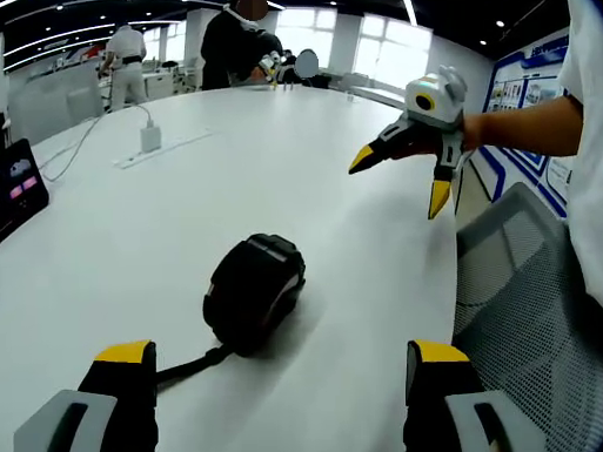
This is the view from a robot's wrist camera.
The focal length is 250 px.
Query: Find the real distance, not the image one, between point (x=296, y=39) and point (x=136, y=182).
Result: 6183 mm
Query: Find the real distance, not the image one, between point (x=302, y=432) and point (x=215, y=416).
Result: 65 mm
Query: Find the real distance, not the image one, between point (x=453, y=51) and point (x=307, y=314).
Result: 5946 mm
Query: Ranking point (x=307, y=314) and point (x=302, y=432) by distance from the camera, which comes out farther?
Result: Point (x=307, y=314)
